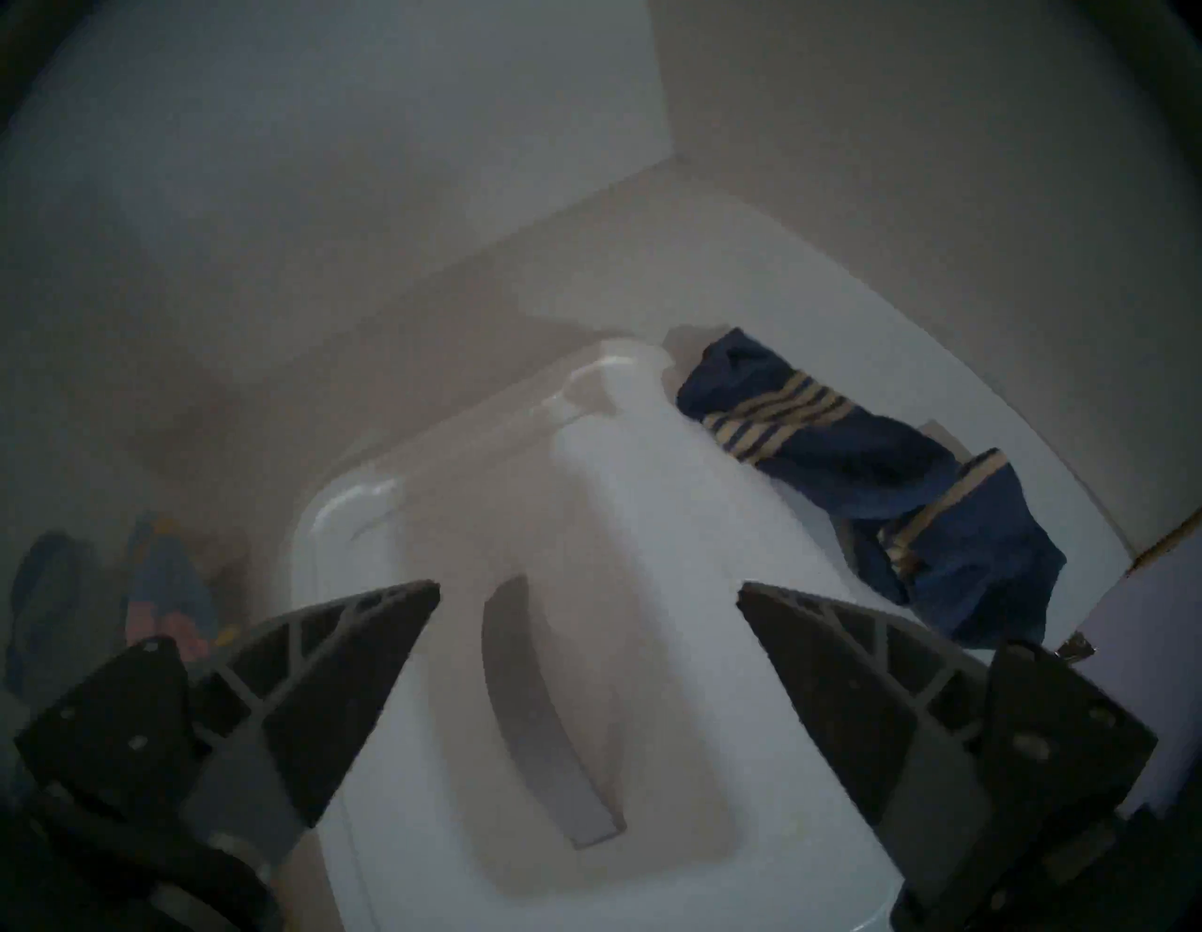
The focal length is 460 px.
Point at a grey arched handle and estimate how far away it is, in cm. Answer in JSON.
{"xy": [547, 717], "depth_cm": 17.7}
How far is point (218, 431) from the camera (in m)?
0.426
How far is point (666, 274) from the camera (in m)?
0.365
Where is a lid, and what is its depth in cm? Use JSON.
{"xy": [651, 521], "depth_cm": 24.8}
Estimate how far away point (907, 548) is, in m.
0.192
